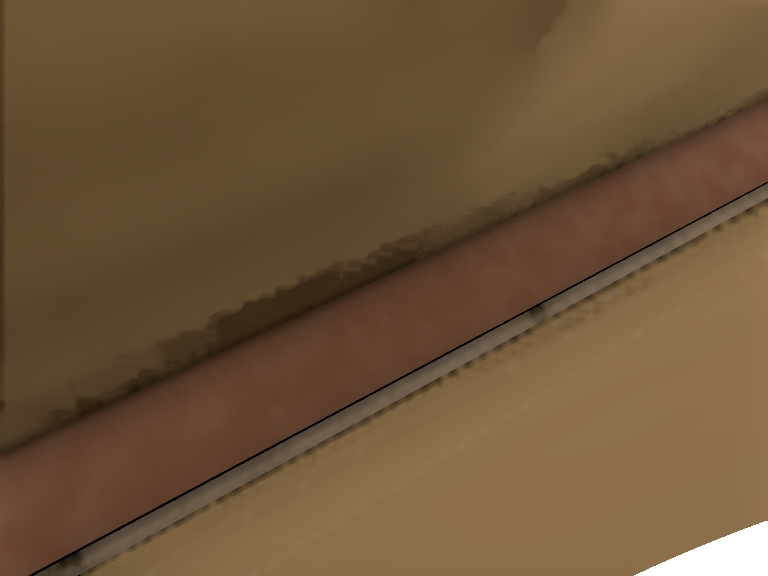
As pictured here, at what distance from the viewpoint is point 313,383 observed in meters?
0.57

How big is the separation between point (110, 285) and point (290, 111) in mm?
136

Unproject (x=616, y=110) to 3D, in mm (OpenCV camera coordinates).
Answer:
(184, -140, 466)

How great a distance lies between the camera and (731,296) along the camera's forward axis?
62 millimetres

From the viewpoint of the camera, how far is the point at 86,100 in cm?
16.5

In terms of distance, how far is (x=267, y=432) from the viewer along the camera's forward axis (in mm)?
545

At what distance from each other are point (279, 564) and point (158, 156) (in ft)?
0.62

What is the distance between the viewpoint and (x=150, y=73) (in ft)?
0.55

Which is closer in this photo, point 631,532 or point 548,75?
point 631,532

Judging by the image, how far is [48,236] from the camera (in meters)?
0.22

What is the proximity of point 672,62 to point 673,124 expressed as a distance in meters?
0.25

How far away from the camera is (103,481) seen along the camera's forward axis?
50.4 cm

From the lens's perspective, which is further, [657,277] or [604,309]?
[657,277]

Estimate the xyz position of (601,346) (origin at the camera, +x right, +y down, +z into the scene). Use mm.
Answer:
(30, 8, 81)

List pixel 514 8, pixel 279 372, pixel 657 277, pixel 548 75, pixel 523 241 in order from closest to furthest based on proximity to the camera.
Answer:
pixel 657 277
pixel 514 8
pixel 548 75
pixel 279 372
pixel 523 241

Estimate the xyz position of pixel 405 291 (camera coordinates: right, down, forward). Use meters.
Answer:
(0.023, 0.004, 0.617)

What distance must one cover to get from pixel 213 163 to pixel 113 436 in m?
0.38

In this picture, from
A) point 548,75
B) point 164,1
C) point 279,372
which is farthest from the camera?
point 279,372

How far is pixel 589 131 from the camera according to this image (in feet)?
1.59

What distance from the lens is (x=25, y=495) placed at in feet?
1.60

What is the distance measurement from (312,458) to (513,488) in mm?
248

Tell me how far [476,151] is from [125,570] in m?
0.30

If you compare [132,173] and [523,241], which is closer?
[132,173]
